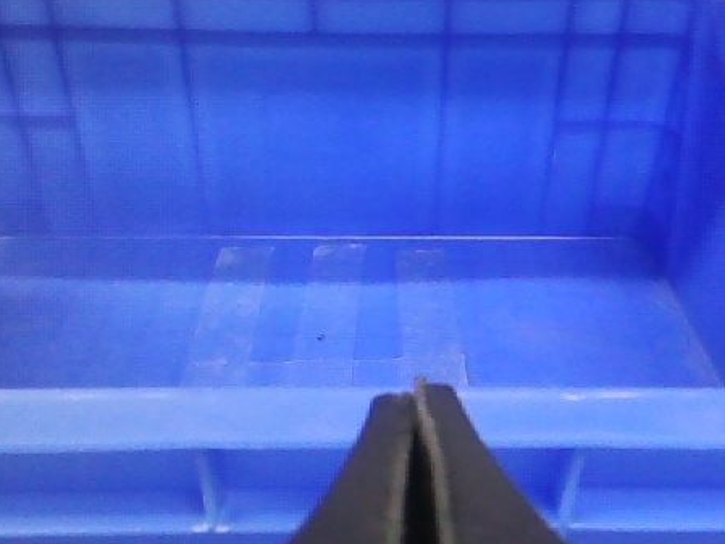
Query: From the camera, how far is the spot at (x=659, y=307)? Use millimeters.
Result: Approximately 398 millimeters.
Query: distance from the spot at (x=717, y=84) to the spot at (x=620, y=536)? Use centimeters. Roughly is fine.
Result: My estimate is 27 centimeters.
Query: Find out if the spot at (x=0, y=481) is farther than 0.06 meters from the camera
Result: yes
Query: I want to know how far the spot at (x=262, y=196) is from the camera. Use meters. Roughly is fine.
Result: Looks like 0.43 meters.
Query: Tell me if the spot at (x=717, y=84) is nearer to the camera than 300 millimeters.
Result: no
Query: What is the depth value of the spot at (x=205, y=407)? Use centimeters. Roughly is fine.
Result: I'd say 14 centimeters.
